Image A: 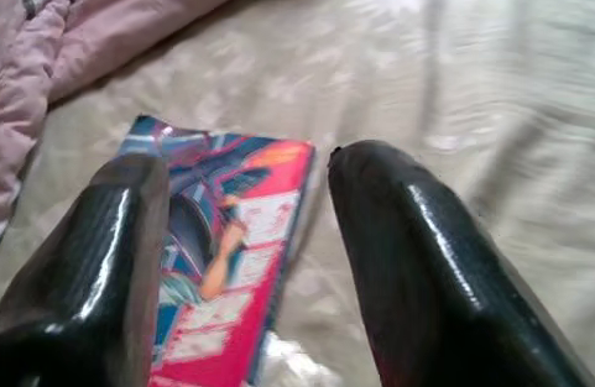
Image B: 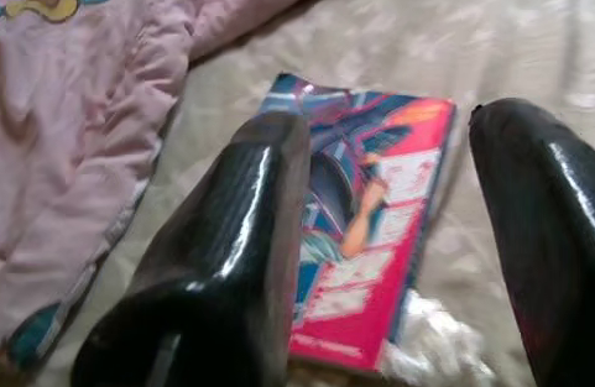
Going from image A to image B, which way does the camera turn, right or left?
left

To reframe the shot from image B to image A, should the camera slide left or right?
right

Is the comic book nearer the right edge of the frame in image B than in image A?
yes

